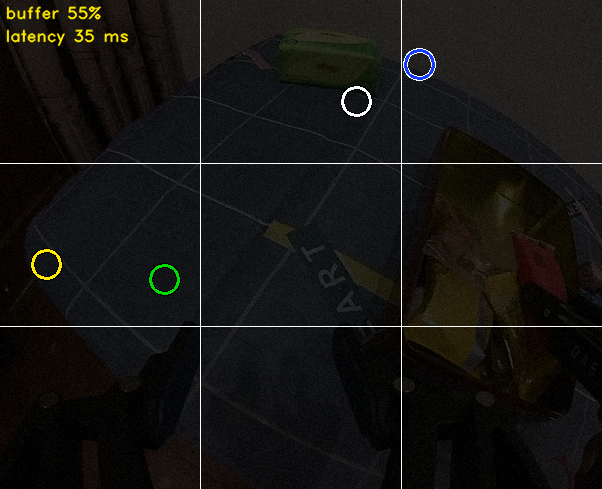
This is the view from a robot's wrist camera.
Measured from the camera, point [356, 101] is 337 millimeters away.
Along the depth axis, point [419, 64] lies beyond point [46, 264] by 230 millimeters.
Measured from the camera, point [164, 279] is 196 millimeters away.
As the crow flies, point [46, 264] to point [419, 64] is 610 millimeters.
